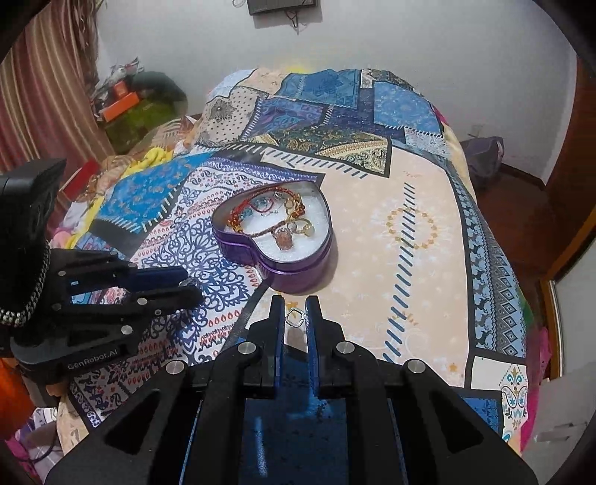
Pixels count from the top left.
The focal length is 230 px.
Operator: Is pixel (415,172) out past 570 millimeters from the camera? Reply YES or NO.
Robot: NO
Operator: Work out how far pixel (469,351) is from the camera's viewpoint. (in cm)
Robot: 11.9 centimeters or so.
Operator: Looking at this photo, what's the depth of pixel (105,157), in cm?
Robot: Its depth is about 132.4 centimeters.
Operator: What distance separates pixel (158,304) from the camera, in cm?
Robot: I'd estimate 12.9 centimeters.
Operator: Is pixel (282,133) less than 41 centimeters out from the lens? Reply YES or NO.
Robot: YES
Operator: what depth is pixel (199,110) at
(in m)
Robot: Looks like 1.502 meters.
